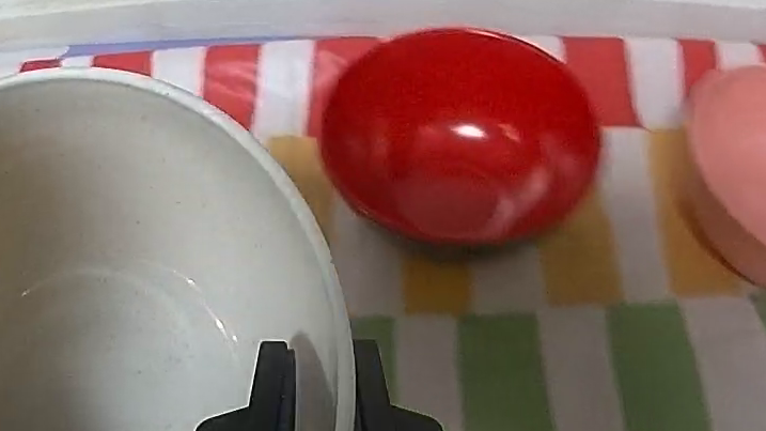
the red bowl located at column 462, row 138 span across (inches) = 4.6
farther from camera (the white bowl located at column 111, row 240 vs the red bowl located at column 462, row 138) = red bowl
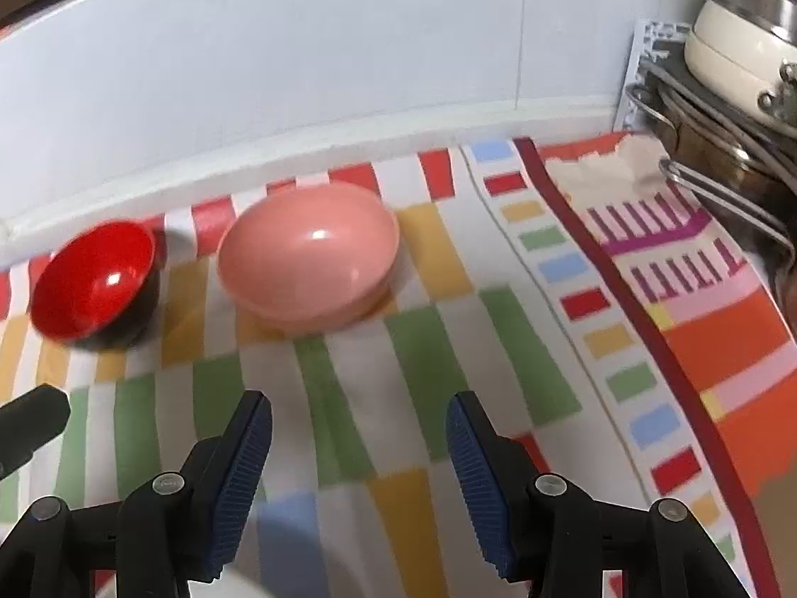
the bowl located at column 306, row 257 span across (inches) = 4.9
